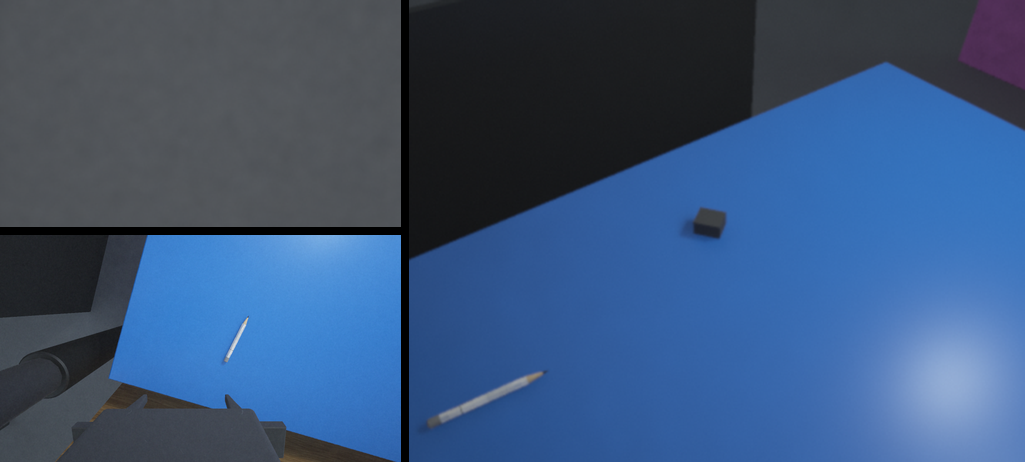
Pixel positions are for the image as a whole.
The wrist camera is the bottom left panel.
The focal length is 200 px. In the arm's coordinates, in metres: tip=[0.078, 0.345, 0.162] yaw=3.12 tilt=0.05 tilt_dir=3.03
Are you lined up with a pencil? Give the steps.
Pencil: pixel (235, 340)
Going straight down, the gripper lands at: (187, 341)
Error right in the picture ≈ 0.092 m
Error up in the picture ≈ 0.002 m
Picture right, in the arm's axes = (cos(yaw), sin(yaw)) = (cos(3.12), sin(3.12)) = (-1.000, 0.022)
Picture up, in the arm's axes = (-sin(yaw), cos(yaw)) = (-0.022, -1.000)
Move = error right × picture right + error up × picture up = 0.092 × (-1.000, 0.022) + 0.002 × (-0.022, -1.000) = (-0.092, 0.000) m
Target = tip + move = (0.078, 0.345) + (-0.092, 0.000) = (-0.014, 0.345) m
Distance to move = √((-0.092)² + 0.000²) = 0.092 m
Lined up (within 0.02 m)? 0.092 ≥ 0.02, so no
